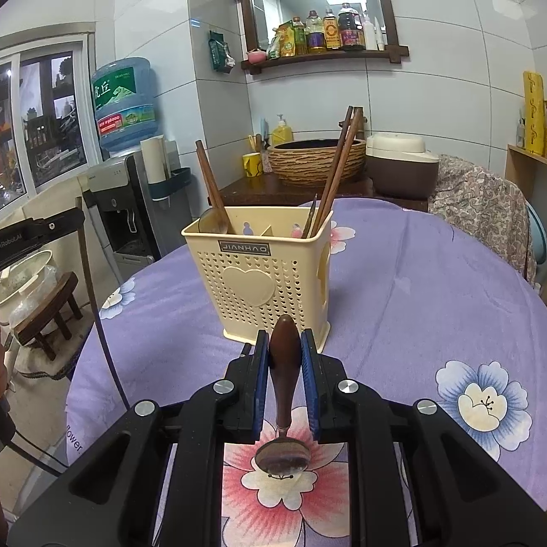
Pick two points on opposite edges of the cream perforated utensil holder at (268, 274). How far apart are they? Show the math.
Real size ≈ 16.3 cm
Opposite edges: (254, 343), (257, 206)
Size in the image = √((257 − 254)² + (343 − 206)²) = 137 px
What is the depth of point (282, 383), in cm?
11.5
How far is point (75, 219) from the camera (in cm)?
16.2
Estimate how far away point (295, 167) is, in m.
0.813
